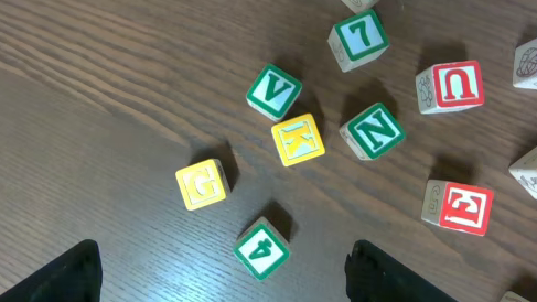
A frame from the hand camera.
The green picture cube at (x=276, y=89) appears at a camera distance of 10 inches.
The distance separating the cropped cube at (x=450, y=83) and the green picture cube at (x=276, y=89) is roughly 5 inches.
